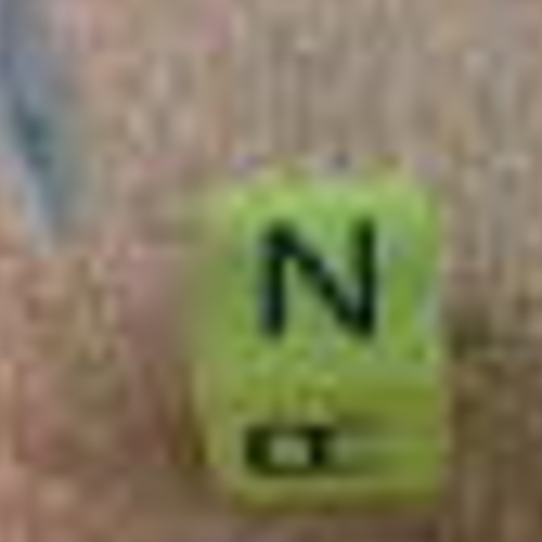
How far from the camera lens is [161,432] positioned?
219 millimetres

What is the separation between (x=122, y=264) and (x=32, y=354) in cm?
2.2

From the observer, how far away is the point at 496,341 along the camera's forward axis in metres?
0.22

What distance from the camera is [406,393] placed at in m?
0.19

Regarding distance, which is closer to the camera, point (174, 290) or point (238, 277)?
point (238, 277)

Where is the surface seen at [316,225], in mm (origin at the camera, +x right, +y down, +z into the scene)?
(7, -7, 197)

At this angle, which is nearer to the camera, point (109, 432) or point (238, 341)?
point (238, 341)

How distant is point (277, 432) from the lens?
0.19m

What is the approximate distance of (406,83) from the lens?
0.26 meters

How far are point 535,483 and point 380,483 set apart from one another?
0.02 metres

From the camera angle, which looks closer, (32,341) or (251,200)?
(251,200)

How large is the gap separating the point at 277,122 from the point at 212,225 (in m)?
0.06

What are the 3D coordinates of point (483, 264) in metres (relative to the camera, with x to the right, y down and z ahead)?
(0.037, -0.001, 0.233)

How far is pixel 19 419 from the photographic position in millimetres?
223

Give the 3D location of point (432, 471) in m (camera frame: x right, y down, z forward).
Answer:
(0.024, 0.030, 0.203)

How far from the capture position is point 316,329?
18.7cm

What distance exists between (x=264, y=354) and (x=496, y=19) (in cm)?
11.2

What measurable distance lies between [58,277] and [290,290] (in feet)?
0.20

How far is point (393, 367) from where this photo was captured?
7.21 inches

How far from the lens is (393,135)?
0.827 feet
